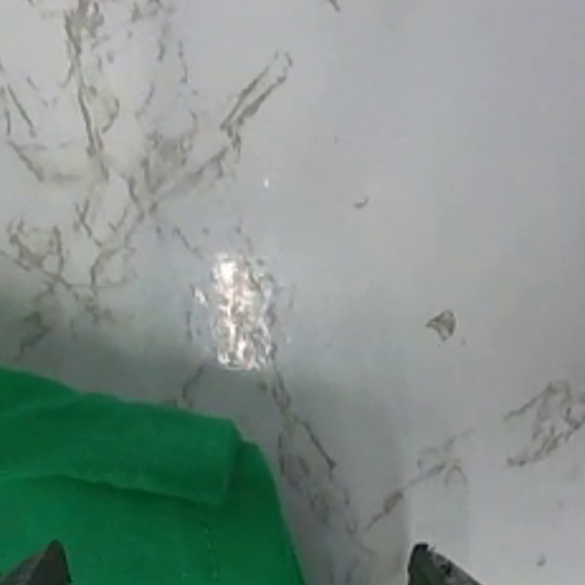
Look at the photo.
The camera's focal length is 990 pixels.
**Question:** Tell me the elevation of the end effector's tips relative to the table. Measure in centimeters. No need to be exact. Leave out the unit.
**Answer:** 6

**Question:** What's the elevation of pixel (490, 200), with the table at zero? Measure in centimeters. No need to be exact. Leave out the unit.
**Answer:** 0

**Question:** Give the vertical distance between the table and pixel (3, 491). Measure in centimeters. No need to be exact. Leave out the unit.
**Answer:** 4

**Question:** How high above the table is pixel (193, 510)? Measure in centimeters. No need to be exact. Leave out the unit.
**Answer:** 3

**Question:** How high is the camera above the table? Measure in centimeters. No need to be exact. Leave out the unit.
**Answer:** 19

